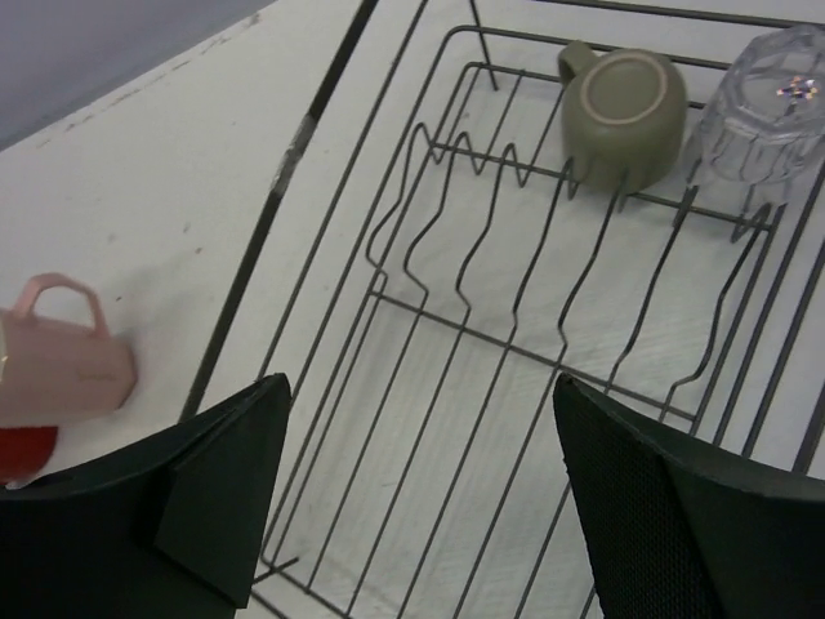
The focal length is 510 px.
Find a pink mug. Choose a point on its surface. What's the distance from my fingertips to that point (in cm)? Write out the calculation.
Where the fingertips would meet: at (417, 378), depth ≈ 14.9 cm
Pink mug: at (65, 370), depth ≈ 35.7 cm
Forward = object depth - fingertip depth = 35.7 - 14.9 = 20.8 cm
Right of the fingertips ≈ -25.3 cm
Down from the fingertips ≈ 2.0 cm
Total distance = √(forward² + right² + down²) = √(20.8² + (-25.3)² + 2.0²) = 32.8 cm
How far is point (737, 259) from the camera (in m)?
0.284
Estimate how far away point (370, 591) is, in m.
0.324
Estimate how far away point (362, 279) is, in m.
0.366
